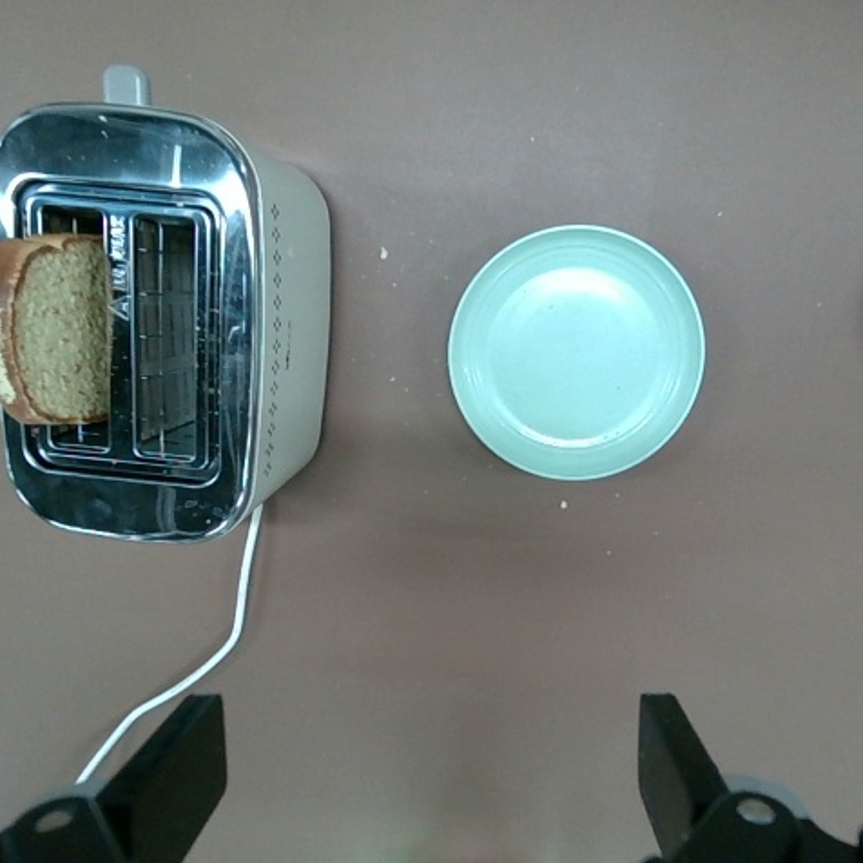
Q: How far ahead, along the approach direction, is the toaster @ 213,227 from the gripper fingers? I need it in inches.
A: 9.2 in
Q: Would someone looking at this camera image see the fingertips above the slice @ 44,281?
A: no
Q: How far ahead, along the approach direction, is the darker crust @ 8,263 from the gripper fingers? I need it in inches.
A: 7.9 in
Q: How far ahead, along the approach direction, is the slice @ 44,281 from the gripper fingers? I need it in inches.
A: 8.5 in
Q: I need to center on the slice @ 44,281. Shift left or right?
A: left
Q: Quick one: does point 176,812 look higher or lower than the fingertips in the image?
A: lower
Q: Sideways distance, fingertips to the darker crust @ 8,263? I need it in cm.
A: left 22.8 cm
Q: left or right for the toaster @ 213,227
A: left
